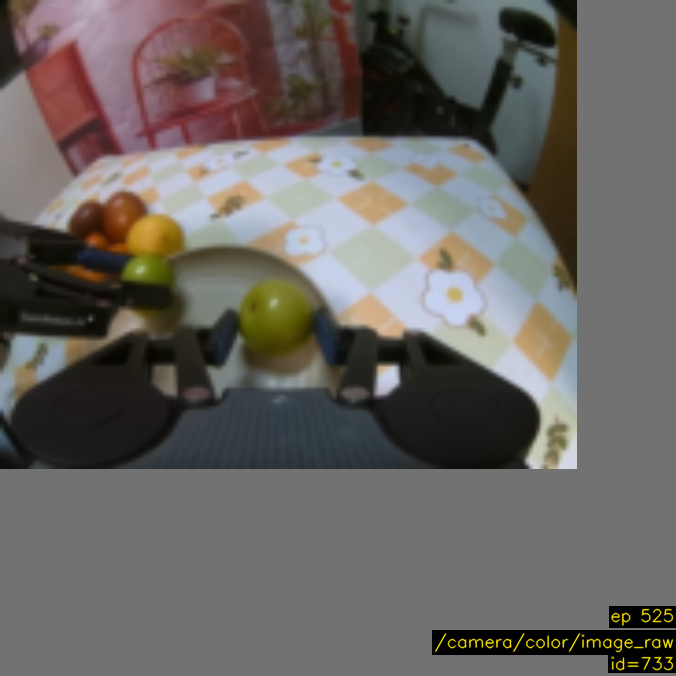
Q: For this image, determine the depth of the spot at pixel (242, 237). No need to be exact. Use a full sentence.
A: From where the picture was taken, the spot at pixel (242, 237) is about 27cm away.
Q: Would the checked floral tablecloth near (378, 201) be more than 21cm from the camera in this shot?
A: yes
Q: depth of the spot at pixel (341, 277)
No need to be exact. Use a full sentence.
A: Along the camera's viewing axis, the spot at pixel (341, 277) is 21cm out.
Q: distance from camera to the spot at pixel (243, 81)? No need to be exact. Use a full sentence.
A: The spot at pixel (243, 81) appears at a camera distance of 84cm.
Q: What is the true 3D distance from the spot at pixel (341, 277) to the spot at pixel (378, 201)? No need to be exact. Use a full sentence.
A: The 3D distance between the spot at pixel (341, 277) and the spot at pixel (378, 201) comes to 11cm.
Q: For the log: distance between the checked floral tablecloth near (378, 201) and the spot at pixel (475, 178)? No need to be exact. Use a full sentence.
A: The actual distance between the checked floral tablecloth near (378, 201) and the spot at pixel (475, 178) is close to 16cm.
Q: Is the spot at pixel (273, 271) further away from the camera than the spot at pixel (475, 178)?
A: no
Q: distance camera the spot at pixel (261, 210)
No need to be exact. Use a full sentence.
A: As far as I can tell, the spot at pixel (261, 210) is 29cm from the camera.
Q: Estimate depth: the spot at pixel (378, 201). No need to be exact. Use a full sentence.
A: The spot at pixel (378, 201) has a depth from the camera of 27cm.
